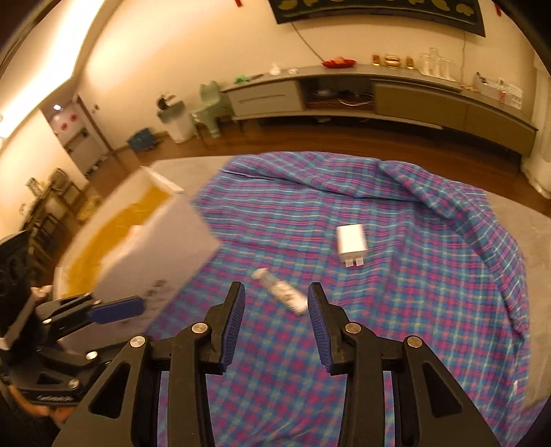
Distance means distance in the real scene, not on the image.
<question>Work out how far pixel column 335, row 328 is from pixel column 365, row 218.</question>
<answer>around 23.0 centimetres</answer>
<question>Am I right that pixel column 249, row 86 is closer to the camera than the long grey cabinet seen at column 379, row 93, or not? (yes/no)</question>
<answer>no</answer>
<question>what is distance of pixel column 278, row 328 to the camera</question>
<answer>around 21.9 centimetres</answer>
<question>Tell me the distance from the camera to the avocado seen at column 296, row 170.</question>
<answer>I can't see the avocado here.</answer>
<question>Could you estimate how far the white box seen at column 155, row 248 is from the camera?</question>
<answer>around 23.2 centimetres</answer>
